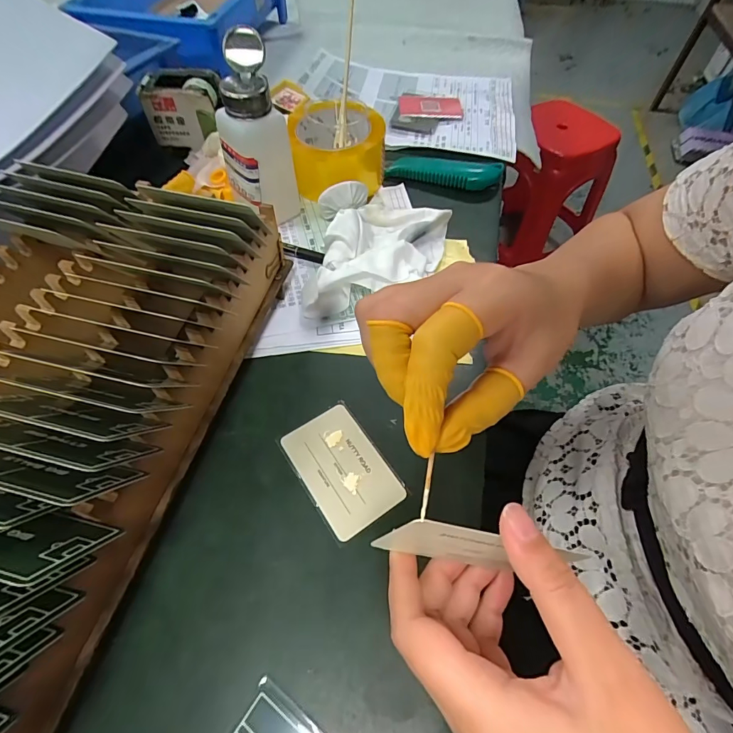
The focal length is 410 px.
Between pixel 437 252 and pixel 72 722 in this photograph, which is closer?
pixel 72 722

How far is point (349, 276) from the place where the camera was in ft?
1.129

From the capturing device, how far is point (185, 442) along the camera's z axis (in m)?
0.270

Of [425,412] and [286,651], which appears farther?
[286,651]

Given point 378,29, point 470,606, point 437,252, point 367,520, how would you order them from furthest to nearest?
point 378,29 → point 437,252 → point 367,520 → point 470,606

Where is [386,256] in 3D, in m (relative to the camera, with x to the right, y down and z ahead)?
(0.018, -0.101, 0.369)

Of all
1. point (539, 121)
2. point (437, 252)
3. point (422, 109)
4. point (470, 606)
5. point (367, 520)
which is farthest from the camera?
point (539, 121)

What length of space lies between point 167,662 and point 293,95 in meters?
0.611

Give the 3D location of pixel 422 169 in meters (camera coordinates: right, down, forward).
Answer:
(0.064, -0.225, 0.459)

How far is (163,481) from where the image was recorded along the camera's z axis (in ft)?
0.836

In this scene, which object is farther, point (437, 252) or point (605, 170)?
point (605, 170)

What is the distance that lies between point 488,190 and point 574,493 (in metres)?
0.330

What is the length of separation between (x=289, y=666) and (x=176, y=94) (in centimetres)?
50.8

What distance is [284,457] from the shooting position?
0.292 m

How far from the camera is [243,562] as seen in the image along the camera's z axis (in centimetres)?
25.2

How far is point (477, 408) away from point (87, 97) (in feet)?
1.494

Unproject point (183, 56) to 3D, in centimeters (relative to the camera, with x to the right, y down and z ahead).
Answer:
(-22.9, -38.8, 50.3)

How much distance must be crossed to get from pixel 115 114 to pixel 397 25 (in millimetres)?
473

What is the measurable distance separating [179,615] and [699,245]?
395mm

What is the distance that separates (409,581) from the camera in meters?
0.188

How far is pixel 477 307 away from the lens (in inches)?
6.61

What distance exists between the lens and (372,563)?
0.843 ft

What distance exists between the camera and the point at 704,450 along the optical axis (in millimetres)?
224
